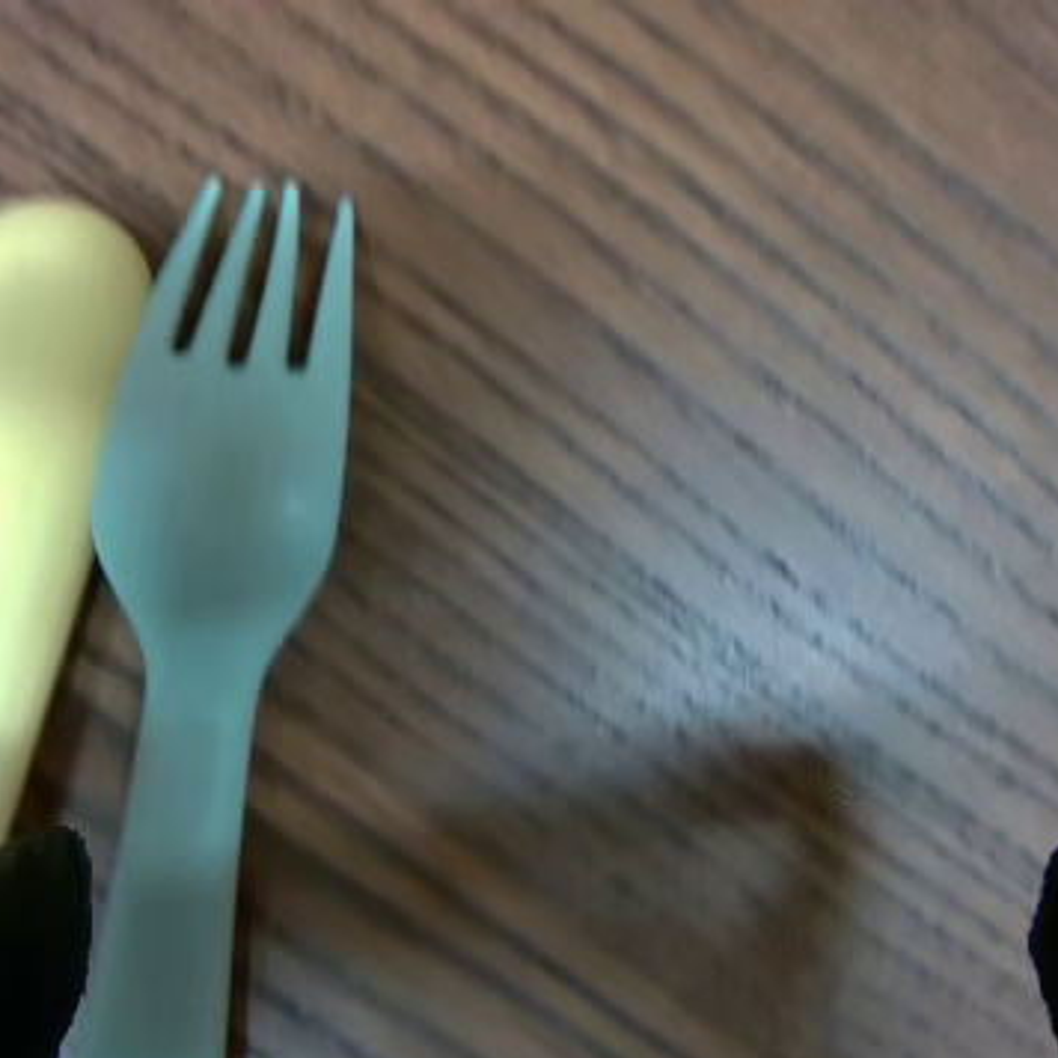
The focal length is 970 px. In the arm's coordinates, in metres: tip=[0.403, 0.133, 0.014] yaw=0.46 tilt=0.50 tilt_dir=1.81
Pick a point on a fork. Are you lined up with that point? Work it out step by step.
Fork: at (221, 462)
Going straight down, the gripper lands at: (540, 822)
Offset right in the image ~ -0.036 m
Offset up in the image ~ 0.042 m
Image right, in the arm's axes = (cos(yaw), sin(yaw)) = (cos(0.46), sin(0.46)) = (0.896, 0.444)
Image up, in the arm's axes = (-sin(yaw), cos(yaw)) = (-0.444, 0.896)
Move = offset right * image right + offset up * image up = -0.036 * (0.896, 0.444) + 0.042 * (-0.444, 0.896) = (-0.051, 0.022) m
Target = tip + move = (0.403, 0.133) + (-0.051, 0.022) = (0.352, 0.155) m
Length of the move = sqrt((-0.051)**2 + 0.022**2) = 0.056 m
Lined up (within 0.02 m)? 0.056 >= 0.02, so no
